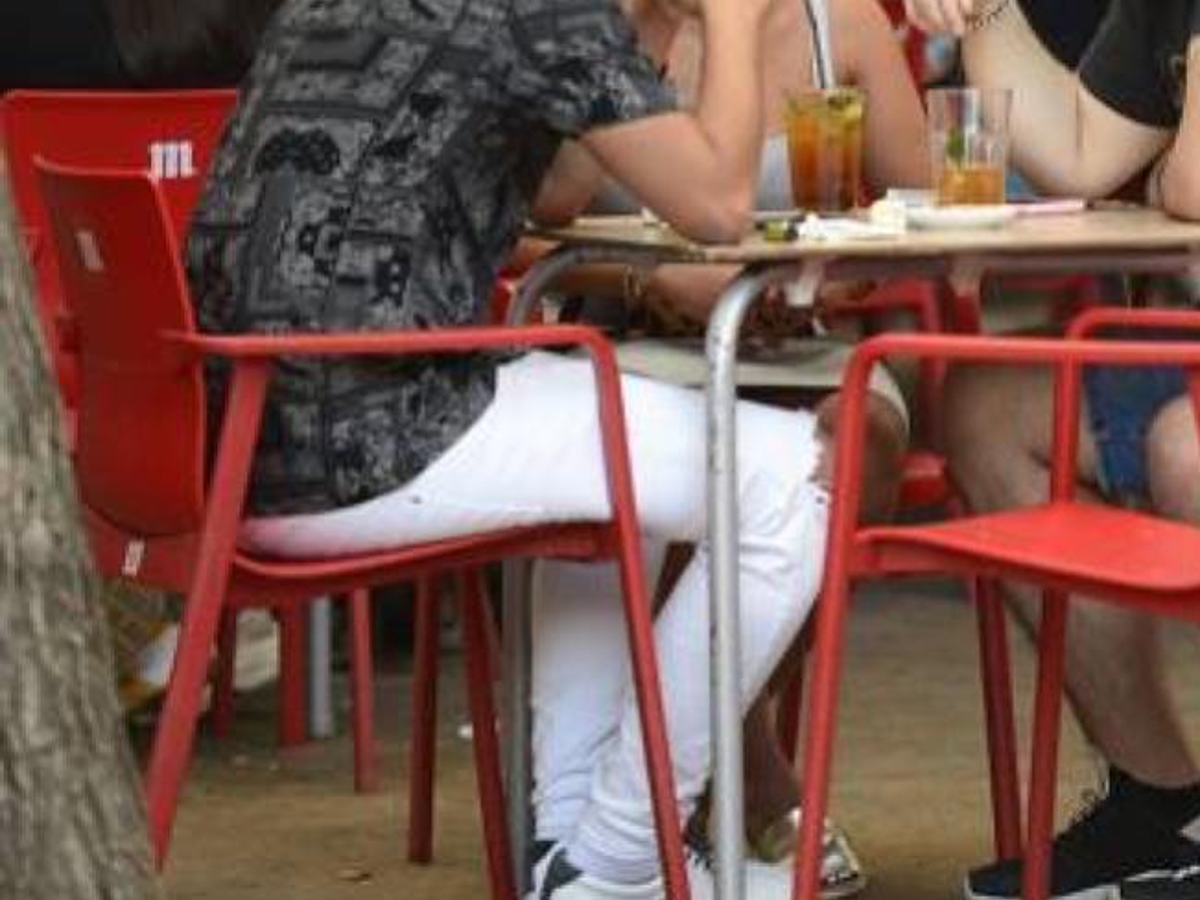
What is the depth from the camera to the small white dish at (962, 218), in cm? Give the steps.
Opposite edges: (908, 218), (1014, 216)
True size across the view ≈ 12.0 cm
Size in pixels = √((1014 - 908)² + (218 - 216)²) = 106 px
Focal length ≈ 9430 px
Depth = focal length · true size / size in pixels = 9430 · 12.0 / 106 = 1067.5 cm
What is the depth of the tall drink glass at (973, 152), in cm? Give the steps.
Opposite edges: (965, 86), (972, 204)
True size across the view ≈ 13.8 cm
Size in pixels = √((972 - 965)² + (204 - 86)²) = 118 px
Depth = focal length · true size / size in pixels = 9430 · 13.8 / 118 = 1102.8 cm
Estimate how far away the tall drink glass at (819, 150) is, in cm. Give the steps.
Opposite edges: (824, 88), (824, 213)
True size across the view ≈ 14.9 cm
Size in pixels = 213 - 88 = 125 px
Depth = focal length · true size / size in pixels = 9430 · 14.9 / 125 = 1124.1 cm
